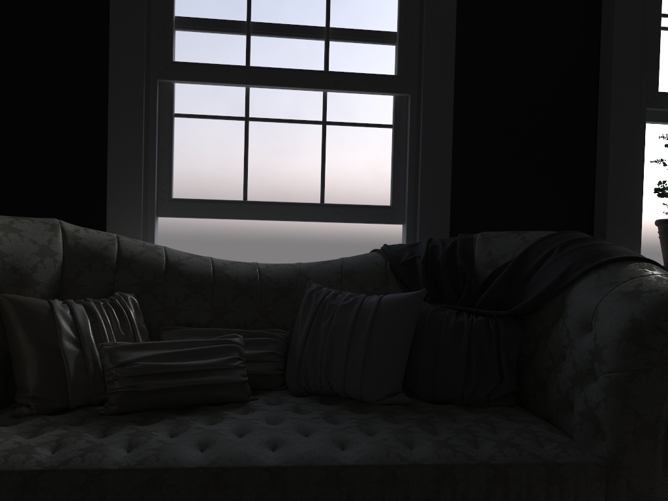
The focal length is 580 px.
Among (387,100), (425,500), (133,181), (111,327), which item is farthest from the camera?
(387,100)

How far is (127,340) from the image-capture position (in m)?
2.24

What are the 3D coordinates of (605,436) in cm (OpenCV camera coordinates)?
(85, 55, 182)

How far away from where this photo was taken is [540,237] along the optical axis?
95.8 inches

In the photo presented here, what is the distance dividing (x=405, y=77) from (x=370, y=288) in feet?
4.27

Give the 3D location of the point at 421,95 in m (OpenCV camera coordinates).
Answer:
(0.49, -0.92, 3.20)

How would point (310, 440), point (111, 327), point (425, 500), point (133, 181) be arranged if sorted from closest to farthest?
point (425, 500)
point (310, 440)
point (111, 327)
point (133, 181)

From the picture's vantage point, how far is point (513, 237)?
2.53 m

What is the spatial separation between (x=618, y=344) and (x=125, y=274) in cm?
191

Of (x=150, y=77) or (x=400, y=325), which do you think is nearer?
(x=400, y=325)

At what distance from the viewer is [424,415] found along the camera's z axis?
2.03 metres

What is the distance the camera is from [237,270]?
2.65 meters

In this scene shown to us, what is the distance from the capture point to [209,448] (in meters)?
1.72

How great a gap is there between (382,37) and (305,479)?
8.06 feet

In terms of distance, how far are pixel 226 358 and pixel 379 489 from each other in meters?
0.78

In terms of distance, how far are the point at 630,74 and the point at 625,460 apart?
2457 millimetres

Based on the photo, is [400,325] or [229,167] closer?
[400,325]

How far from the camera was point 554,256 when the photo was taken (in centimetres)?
227

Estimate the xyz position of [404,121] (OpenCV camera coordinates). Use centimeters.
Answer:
(40, -79, 326)

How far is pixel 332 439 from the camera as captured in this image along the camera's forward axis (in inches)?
70.5

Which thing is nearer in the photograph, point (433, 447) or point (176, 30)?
point (433, 447)

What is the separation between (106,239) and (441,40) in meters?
2.05

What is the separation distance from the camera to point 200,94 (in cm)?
315
